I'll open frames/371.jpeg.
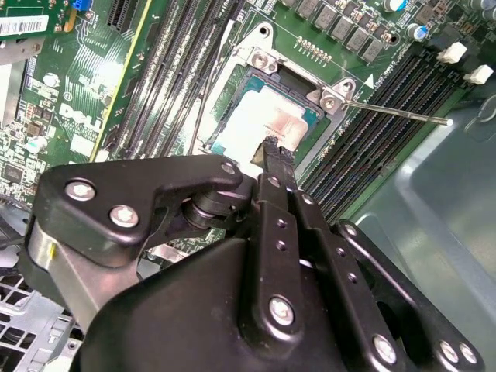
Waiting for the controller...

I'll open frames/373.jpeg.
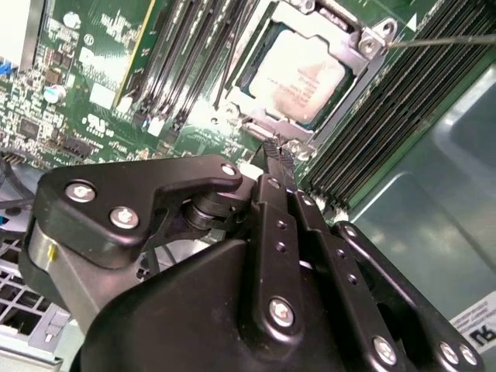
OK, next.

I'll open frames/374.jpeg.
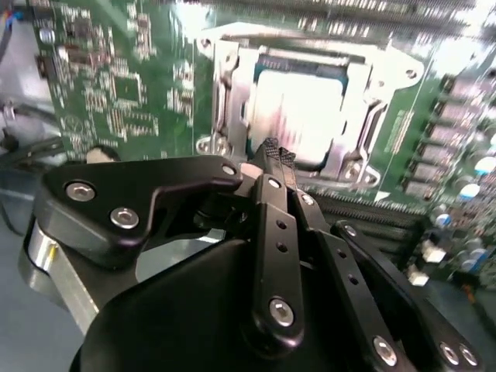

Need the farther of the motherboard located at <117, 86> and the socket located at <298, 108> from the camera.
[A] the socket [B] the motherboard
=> [B]
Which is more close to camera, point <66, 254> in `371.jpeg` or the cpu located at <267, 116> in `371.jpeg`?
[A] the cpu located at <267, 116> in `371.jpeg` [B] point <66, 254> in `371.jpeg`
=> [B]
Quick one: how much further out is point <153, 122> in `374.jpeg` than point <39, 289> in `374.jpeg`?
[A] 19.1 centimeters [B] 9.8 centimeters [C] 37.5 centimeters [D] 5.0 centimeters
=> [B]
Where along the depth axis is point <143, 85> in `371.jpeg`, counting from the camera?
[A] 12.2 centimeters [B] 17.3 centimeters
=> [B]
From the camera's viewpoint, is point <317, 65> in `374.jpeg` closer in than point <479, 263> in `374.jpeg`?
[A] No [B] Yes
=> [B]
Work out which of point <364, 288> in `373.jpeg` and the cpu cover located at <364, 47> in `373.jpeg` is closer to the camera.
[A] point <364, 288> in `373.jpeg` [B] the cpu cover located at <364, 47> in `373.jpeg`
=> [A]
